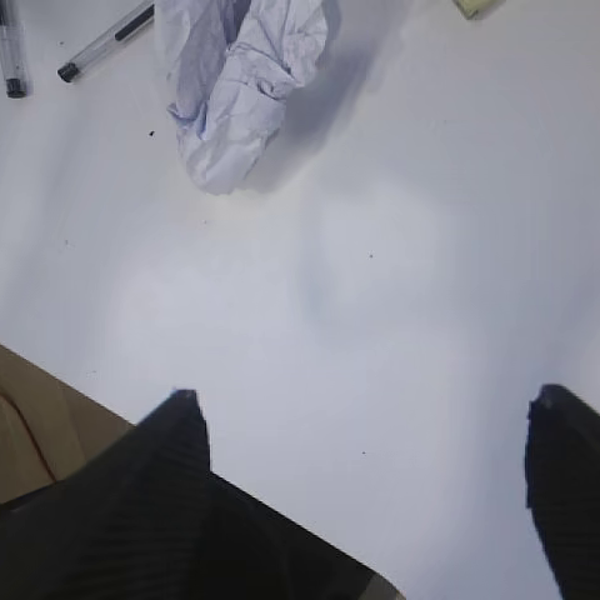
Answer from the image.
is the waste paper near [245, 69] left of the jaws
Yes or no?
yes
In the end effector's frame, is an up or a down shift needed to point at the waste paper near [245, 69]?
up
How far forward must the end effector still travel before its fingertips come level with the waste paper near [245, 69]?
181 mm
